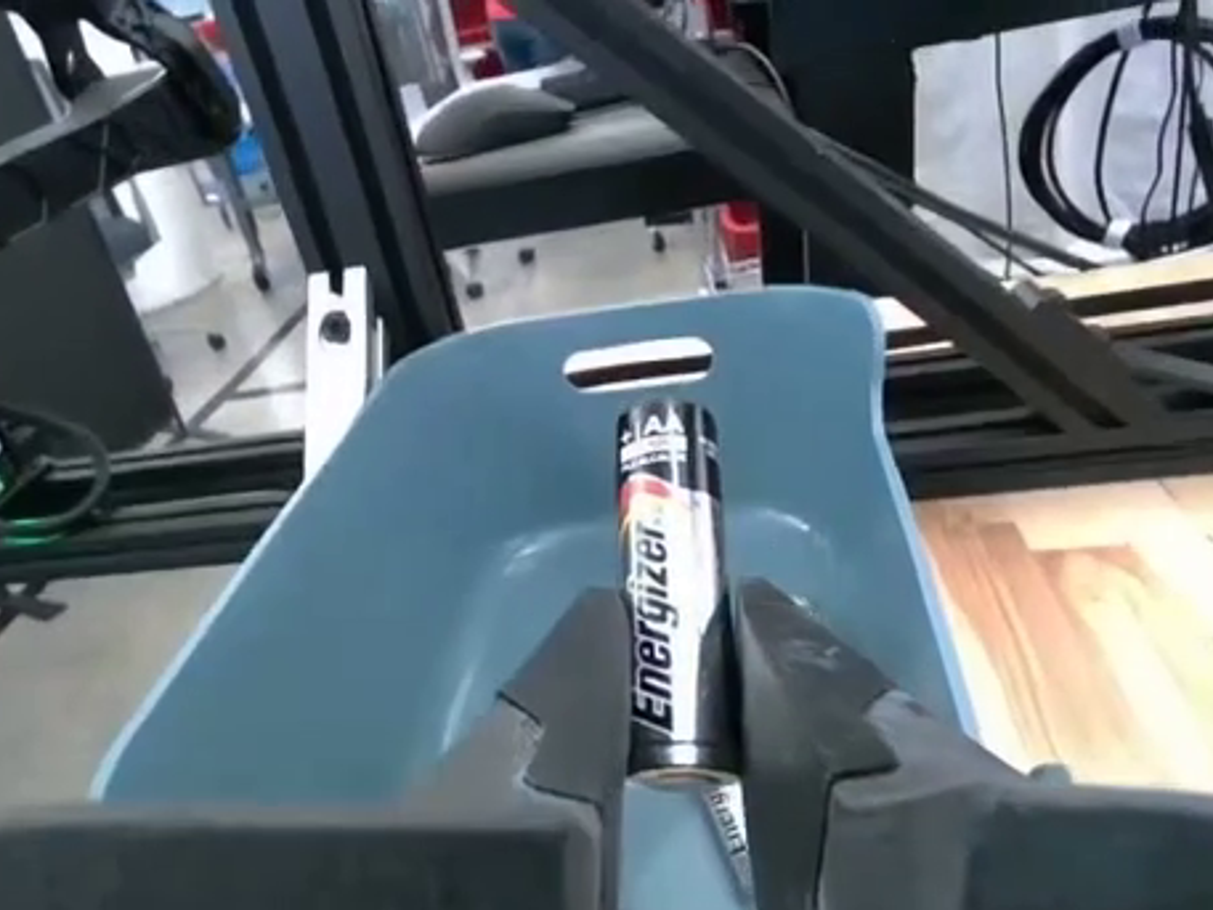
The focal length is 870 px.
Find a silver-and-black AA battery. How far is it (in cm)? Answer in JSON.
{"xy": [688, 741], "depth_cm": 8.6}
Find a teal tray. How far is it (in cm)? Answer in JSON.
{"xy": [433, 547], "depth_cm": 26.2}
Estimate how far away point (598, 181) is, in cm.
59.0
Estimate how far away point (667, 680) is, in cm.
9.1
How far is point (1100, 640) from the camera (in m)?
0.225
